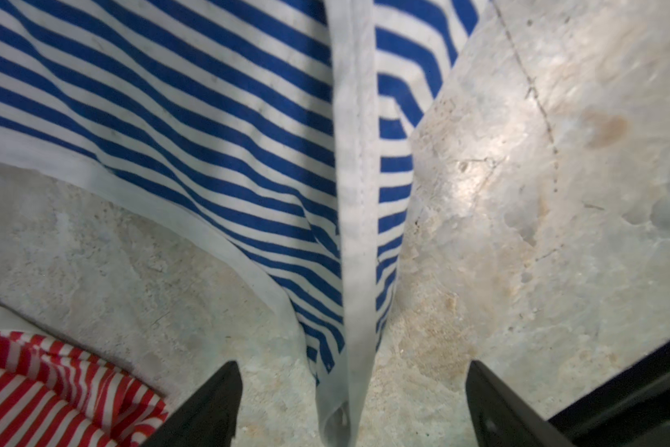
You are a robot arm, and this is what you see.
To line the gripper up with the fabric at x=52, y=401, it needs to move 16 centimeters left.
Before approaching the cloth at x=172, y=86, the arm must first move 6 centimeters left and 8 centimeters up.
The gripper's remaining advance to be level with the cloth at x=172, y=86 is 5 centimeters.
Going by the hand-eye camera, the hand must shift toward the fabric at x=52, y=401 down.
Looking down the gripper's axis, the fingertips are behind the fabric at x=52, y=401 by 3 centimeters.
